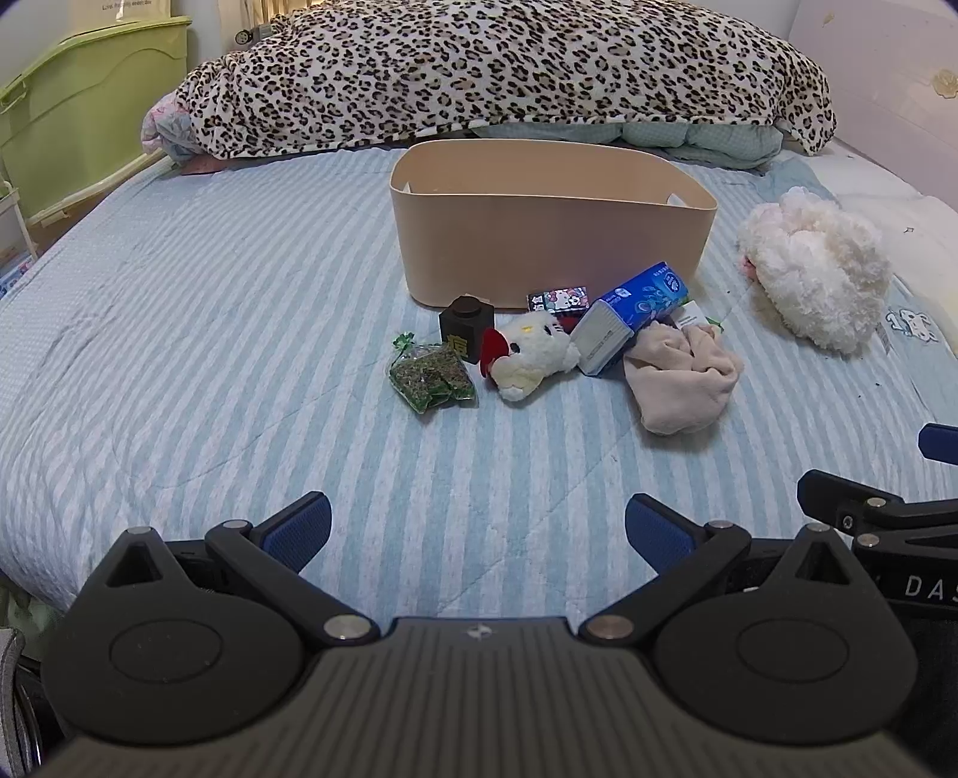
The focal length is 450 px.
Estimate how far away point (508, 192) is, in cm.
49.0
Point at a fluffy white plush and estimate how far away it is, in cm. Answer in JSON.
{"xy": [818, 276], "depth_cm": 32.0}
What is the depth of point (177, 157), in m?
0.79
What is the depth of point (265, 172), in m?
0.72
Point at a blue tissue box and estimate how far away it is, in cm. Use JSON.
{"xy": [629, 321], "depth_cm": 28.5}
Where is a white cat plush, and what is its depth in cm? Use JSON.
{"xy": [530, 353], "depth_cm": 30.2}
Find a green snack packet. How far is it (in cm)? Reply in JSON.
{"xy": [431, 377], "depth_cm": 30.4}
